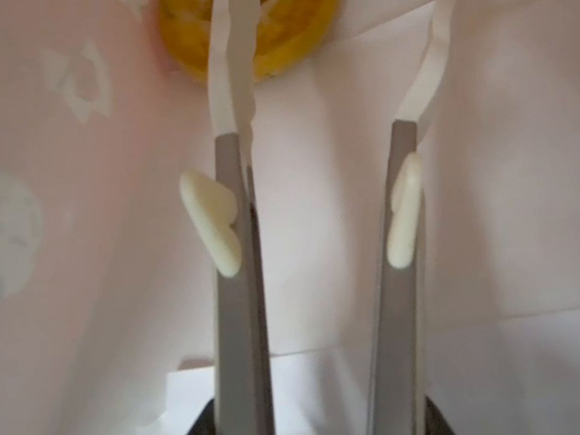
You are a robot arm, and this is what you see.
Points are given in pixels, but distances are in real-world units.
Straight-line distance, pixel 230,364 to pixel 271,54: 6.2 inches.
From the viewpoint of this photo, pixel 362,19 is 8.2 inches away.
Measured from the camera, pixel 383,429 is 3.1 inches away.
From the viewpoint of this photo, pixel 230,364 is 3.2 inches away.
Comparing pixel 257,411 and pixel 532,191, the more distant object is pixel 532,191.
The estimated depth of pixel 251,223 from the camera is 3.7 inches.
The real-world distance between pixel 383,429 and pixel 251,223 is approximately 1.8 inches.
